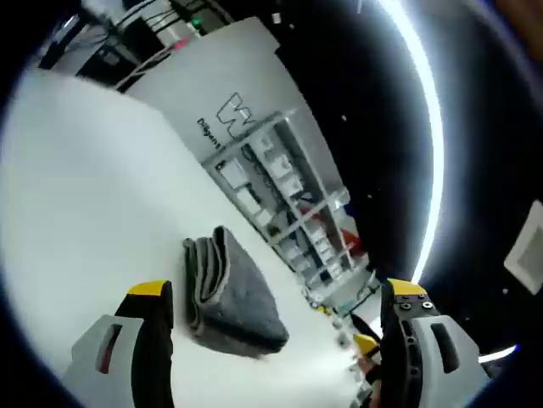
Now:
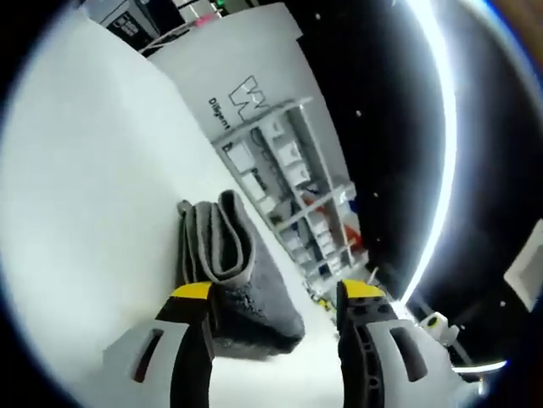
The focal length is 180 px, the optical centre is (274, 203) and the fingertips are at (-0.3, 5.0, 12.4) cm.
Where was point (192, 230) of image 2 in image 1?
[194, 264]
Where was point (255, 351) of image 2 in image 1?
[248, 350]
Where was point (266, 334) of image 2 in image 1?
[251, 336]
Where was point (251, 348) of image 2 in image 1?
[243, 348]
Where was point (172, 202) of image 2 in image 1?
[176, 238]
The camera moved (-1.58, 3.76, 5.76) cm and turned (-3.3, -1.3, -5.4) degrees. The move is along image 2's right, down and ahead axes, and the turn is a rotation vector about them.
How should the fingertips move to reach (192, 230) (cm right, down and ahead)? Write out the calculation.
Match in image 1: (194, 264)
Lens distortion: too large to triangulate
Depth ≈ 17.2 cm
Right of the camera ≈ -8.6 cm
Down from the camera ≈ 2.8 cm
Offset = (right, down, depth) - fingertips = (-8.6, 2.8, 17.2) - (-0.3, 5.0, 12.4) = (-8.3, -2.2, 4.8) cm
Would closing now pinch that exact spot? no
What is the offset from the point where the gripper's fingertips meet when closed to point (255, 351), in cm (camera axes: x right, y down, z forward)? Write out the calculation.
Match in image 1: (248, 350)
Lens distortion: too large to triangulate
Depth ≈ 13.9 cm
Right of the camera ≈ -1.9 cm
Down from the camera ≈ 15.3 cm
Offset = (right, down, depth) - fingertips = (-1.9, 15.3, 13.9) - (-0.3, 5.0, 12.4) = (-1.6, 10.3, 1.5) cm
Would closing now pinch that exact spot? no
